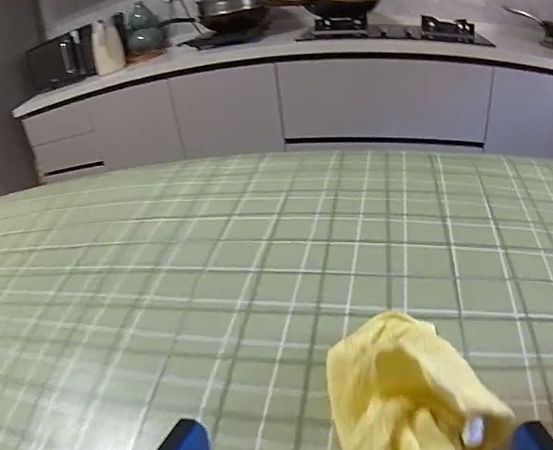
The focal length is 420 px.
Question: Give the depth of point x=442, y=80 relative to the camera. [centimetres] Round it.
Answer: Approximately 133 centimetres

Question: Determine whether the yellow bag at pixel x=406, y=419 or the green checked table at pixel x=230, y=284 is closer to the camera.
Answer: The yellow bag

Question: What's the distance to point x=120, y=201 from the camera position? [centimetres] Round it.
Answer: Approximately 43 centimetres

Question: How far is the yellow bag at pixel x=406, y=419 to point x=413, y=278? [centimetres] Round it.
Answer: Approximately 14 centimetres

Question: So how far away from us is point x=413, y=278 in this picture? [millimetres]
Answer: Approximately 267 millimetres

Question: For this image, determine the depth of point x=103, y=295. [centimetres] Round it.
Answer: Approximately 31 centimetres

